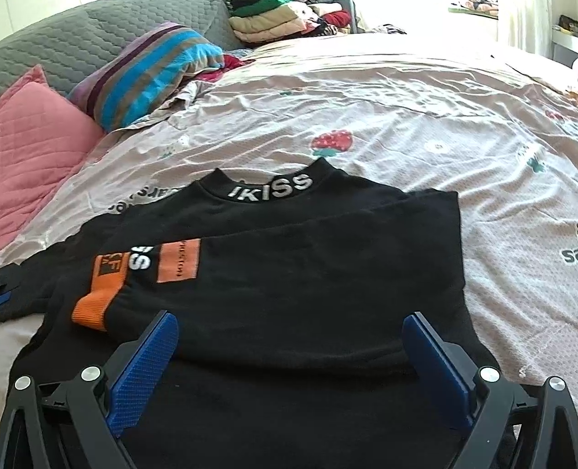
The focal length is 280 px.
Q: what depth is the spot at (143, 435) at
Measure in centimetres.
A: 12.9 cm
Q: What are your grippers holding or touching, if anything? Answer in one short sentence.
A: They don't appear to be holding anything.
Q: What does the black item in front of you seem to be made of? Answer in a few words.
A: Soft knitted fabric
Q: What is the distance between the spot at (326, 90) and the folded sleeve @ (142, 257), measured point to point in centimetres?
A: 46.5 cm
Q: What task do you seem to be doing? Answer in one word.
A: Folding
